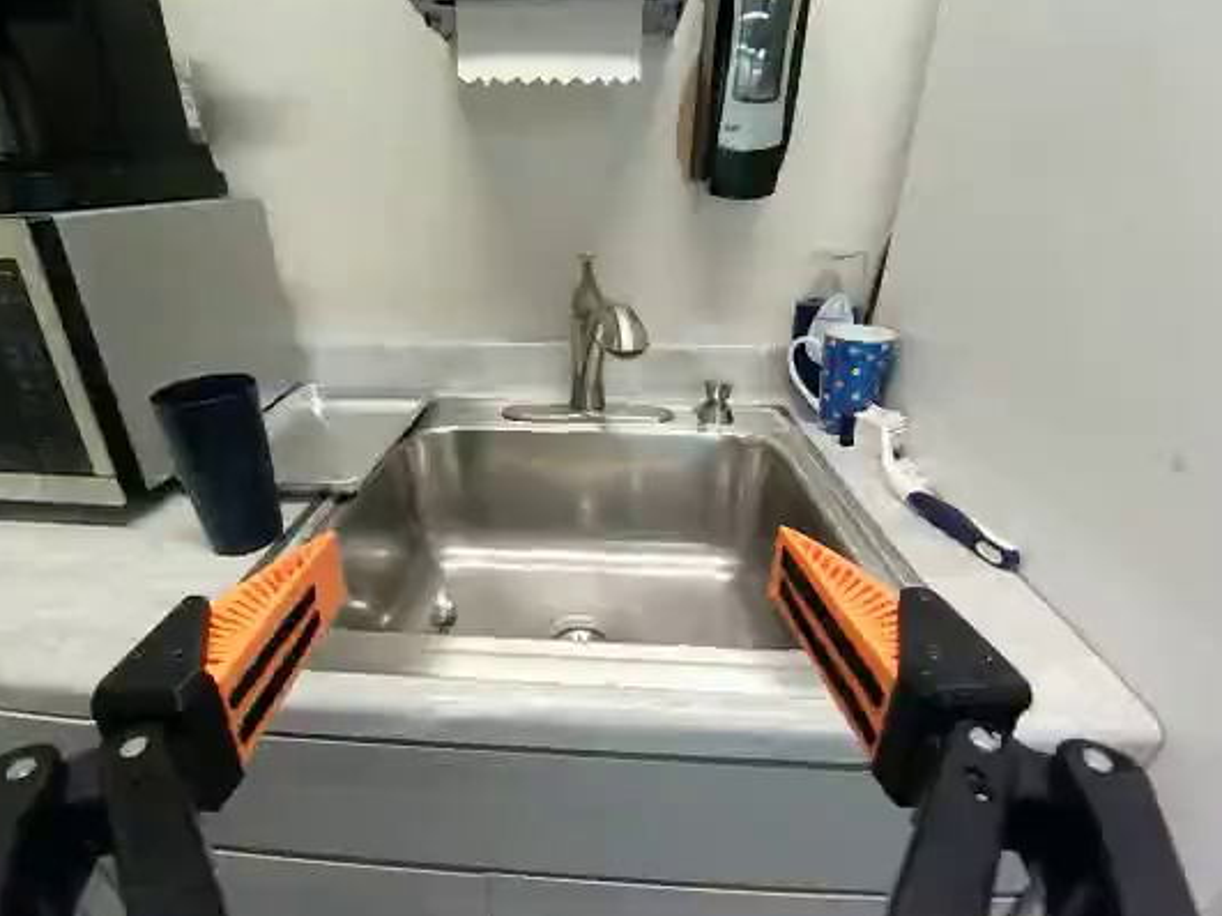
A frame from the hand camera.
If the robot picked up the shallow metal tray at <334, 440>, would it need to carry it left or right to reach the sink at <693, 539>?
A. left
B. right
B.

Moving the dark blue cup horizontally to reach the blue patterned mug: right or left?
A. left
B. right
B.

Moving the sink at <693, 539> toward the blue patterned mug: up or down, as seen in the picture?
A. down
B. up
B.

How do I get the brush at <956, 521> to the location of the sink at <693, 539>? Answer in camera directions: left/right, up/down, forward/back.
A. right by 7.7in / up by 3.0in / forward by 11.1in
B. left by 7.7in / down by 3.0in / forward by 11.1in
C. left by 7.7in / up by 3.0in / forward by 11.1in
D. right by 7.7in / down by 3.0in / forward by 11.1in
B.

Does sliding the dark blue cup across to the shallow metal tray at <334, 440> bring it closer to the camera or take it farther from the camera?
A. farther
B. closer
A.

